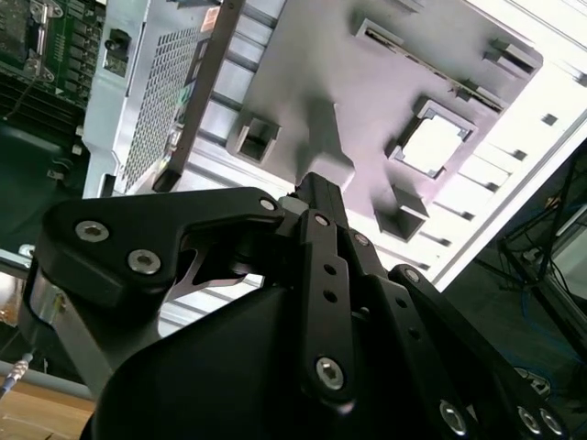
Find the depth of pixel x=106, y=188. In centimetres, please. 22.1 cm
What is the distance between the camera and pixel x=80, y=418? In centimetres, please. 83.3 cm
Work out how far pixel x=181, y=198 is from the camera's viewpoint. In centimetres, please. 10.0 cm
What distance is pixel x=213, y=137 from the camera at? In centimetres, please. 36.1 cm
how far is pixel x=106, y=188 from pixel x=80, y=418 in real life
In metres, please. 0.868 m
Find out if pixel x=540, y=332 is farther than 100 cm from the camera yes
